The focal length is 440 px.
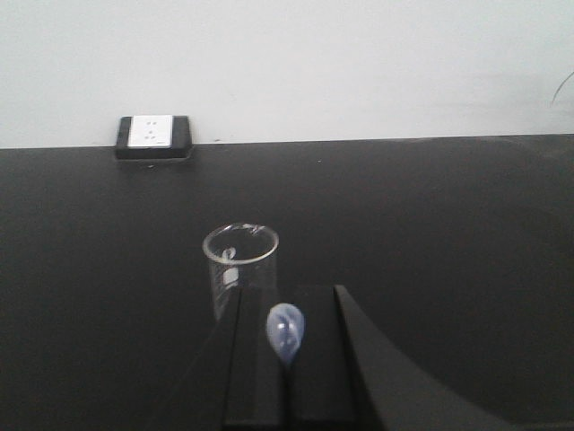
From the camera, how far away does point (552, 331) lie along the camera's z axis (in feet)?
1.487

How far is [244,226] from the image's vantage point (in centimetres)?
47.5

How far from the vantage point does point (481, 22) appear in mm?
892

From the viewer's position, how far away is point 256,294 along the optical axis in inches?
4.58

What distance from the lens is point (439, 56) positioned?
3.013ft

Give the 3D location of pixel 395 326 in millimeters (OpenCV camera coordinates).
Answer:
(111, 128, 462)

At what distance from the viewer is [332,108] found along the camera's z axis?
959mm

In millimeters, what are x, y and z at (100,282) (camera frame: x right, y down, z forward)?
(-225, 95, 535)

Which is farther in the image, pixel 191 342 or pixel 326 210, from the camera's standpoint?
pixel 326 210

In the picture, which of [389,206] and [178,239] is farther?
[389,206]

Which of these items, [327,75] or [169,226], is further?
[327,75]

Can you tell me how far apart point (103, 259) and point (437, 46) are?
0.748m

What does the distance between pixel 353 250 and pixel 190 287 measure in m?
0.217

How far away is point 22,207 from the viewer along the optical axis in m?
0.717

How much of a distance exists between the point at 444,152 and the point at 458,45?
0.720 ft

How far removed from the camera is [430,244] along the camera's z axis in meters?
0.603

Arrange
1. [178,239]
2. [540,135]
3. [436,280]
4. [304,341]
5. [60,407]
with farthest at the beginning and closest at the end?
[540,135] → [178,239] → [436,280] → [60,407] → [304,341]

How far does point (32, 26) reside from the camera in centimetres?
87.0

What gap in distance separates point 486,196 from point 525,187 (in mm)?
84

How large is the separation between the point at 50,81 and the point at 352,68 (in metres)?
0.621

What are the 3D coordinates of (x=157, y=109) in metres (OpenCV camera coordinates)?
(-0.280, -0.199, 0.950)

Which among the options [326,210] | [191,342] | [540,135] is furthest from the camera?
[540,135]

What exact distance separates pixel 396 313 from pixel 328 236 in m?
0.171
